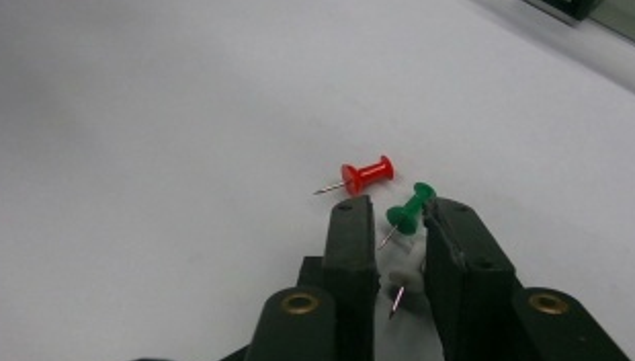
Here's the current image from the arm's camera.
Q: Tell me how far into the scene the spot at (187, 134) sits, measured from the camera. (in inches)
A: 5.5 inches.
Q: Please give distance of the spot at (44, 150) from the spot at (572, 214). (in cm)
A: 15.4 centimetres.
